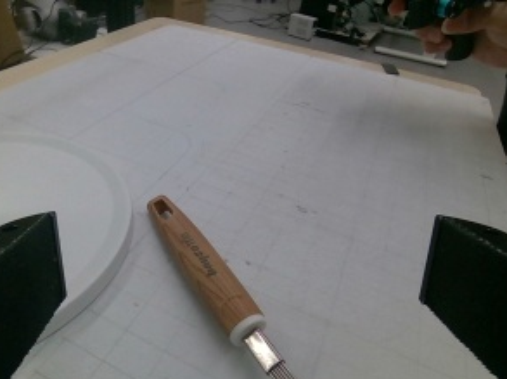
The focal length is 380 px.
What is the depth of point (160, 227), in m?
0.246
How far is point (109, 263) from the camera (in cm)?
21.7
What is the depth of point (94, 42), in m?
0.549
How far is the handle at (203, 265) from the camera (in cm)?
20.5
